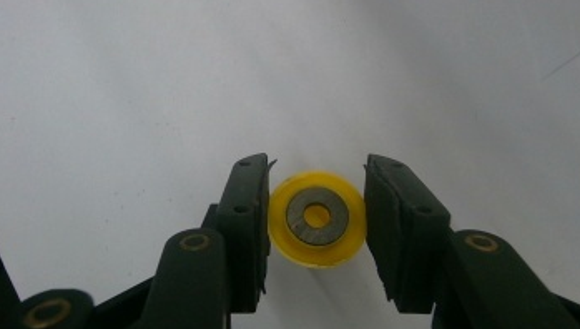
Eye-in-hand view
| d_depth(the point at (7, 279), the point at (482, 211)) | 8.4 cm |
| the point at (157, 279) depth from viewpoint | 6.1 cm |
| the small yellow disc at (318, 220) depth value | 8.9 cm |
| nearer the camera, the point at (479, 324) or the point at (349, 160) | The point at (479, 324) |
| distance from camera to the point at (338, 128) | 13.9 cm |
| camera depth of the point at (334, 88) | 14.2 cm |
